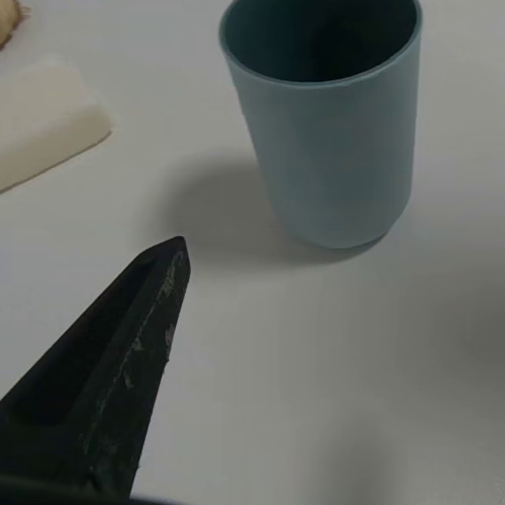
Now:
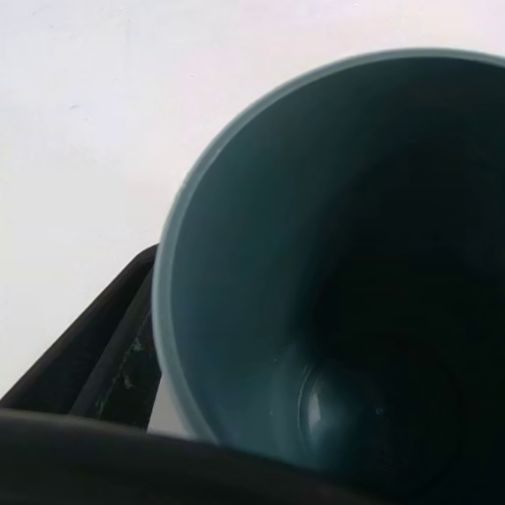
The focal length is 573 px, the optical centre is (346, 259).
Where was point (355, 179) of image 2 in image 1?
[322, 30]
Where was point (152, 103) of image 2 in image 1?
hidden
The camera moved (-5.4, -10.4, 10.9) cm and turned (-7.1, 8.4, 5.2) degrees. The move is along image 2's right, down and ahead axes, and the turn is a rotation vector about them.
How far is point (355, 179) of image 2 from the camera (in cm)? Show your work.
Match in image 1: (322, 30)
Lens distortion: small
Corrected for the turn = (322, 30) rotated by (7.1, -8.4, -5.2) degrees = (207, -56)
Parallax in y = -56 - 179 = -235 px
Pixels from centre = -56 - 259 = -315 px
Depth = (focal length × move down - pixels from centre × move ahead) / parallax = (573 × (-10.4) - (-315) × 10.9) / (-235) = (-5959.2 - (-3433.5)) / (-235) = -2525.7 / (-235) = 10.7 cm
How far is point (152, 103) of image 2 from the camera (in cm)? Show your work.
Match in image 1: hidden, so can't triangulate
Depth by eye ≈ 21.3 cm
